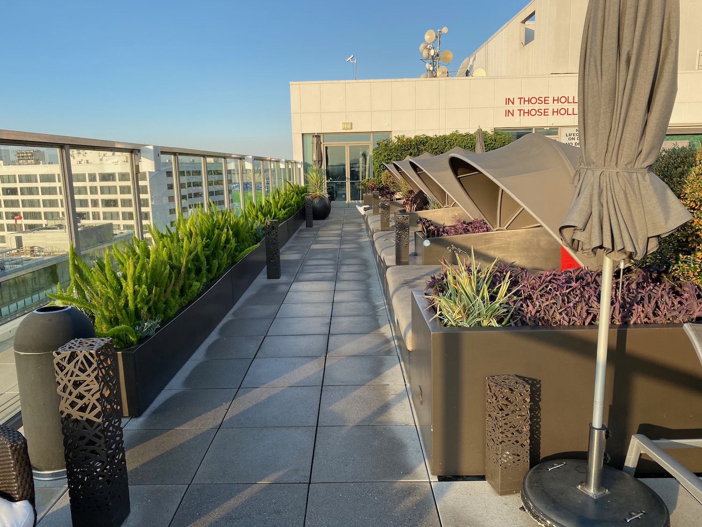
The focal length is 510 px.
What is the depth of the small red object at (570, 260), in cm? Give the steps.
Edges: (560, 245), (580, 267)
Physical size ≈ 31.7 cm
Size in the image = √((580 − 560)² + (267 − 245)²) = 30 px
Distance from the camera = focal length × physical size / size in the image = 510 × 31.7 / 30 = 538.9 cm
